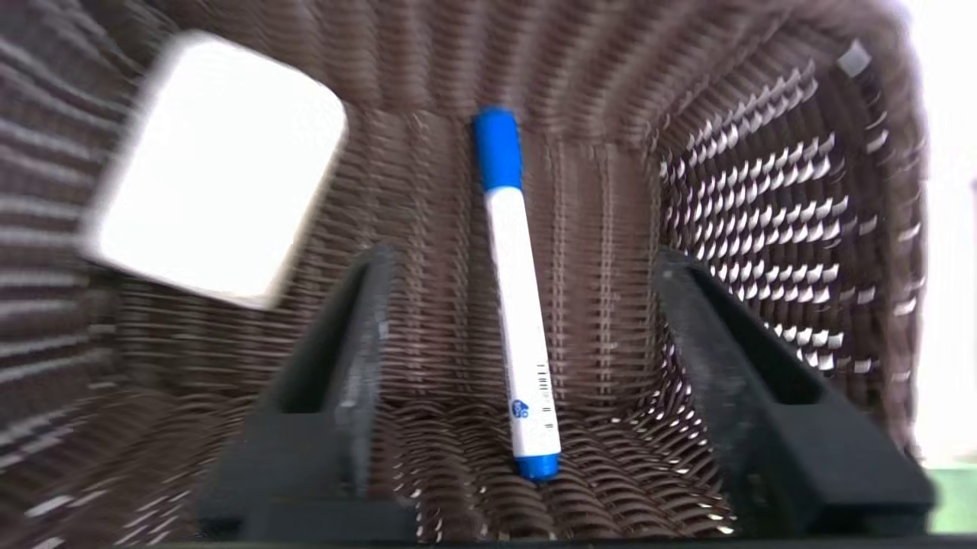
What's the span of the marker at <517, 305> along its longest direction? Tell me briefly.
Tip to tip, the marker at <517, 305> measures about 0.159m.

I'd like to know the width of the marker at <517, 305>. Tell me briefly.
A gripper closing on the marker at <517, 305> needs an opening of about 0.016m.

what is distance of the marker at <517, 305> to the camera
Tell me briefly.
The camera sees the marker at <517, 305> at a depth of 0.194m.

